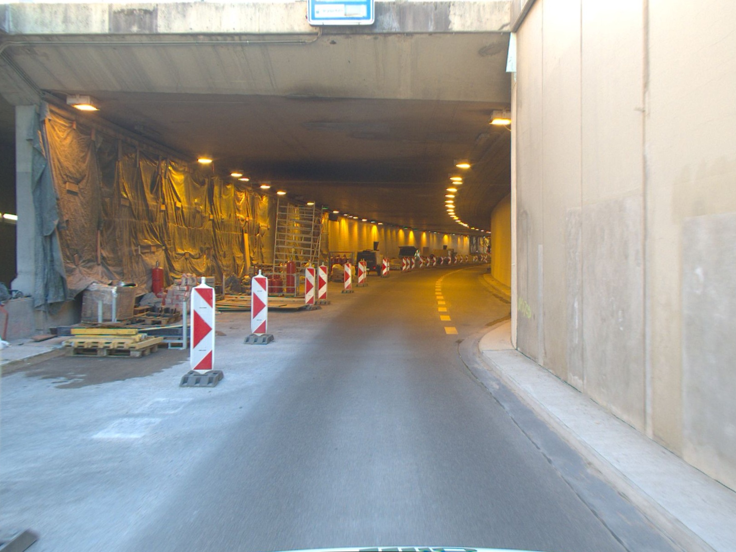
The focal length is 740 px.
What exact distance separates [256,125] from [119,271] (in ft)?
15.6

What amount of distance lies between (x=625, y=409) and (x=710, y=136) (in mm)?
2831

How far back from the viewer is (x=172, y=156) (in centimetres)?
2231

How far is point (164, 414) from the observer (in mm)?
7577

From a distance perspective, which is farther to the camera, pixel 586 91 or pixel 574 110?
pixel 574 110

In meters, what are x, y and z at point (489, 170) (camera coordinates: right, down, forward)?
(4.27, -3.53, 26.04)

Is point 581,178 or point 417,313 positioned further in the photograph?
point 417,313

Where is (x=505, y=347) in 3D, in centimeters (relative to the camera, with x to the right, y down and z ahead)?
(230, 114, 1240)

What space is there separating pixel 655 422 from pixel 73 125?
13.4m

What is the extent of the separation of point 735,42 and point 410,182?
2686 centimetres

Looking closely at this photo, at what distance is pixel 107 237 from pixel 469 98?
9159mm

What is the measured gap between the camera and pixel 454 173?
2700 cm

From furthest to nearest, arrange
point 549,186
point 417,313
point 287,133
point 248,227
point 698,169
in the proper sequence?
point 248,227
point 417,313
point 287,133
point 549,186
point 698,169

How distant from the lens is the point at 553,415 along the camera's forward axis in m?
7.44

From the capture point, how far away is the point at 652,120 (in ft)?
20.4

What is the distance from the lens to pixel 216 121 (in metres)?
17.2

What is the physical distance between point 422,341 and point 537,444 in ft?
25.8

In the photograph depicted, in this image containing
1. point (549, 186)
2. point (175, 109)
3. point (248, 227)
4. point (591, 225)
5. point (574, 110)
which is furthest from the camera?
point (248, 227)

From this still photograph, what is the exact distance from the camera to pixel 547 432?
696 cm

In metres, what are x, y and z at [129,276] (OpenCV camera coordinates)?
(-6.00, 0.01, 18.79)

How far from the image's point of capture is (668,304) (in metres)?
5.91

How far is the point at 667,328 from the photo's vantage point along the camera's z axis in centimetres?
593

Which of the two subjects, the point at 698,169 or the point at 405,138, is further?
the point at 405,138
